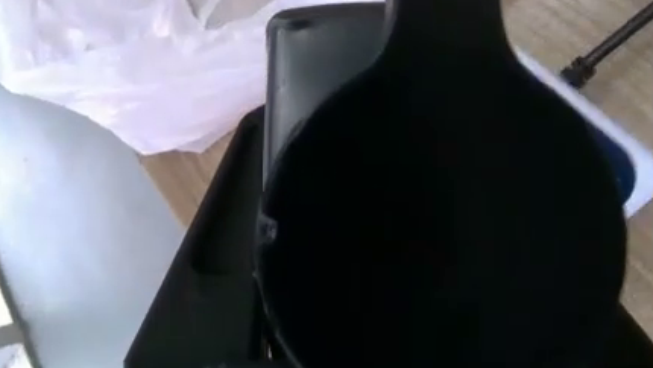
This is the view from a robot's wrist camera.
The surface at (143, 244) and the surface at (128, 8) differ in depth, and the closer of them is the surface at (128, 8).
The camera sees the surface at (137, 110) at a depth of 241 mm.
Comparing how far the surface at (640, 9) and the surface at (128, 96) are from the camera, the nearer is the surface at (640, 9).
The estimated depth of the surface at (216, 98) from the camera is 238 mm.
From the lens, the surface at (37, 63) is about 237 mm away.
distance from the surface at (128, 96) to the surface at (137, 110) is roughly 13 mm
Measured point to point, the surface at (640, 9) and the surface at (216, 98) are 180 mm apart.
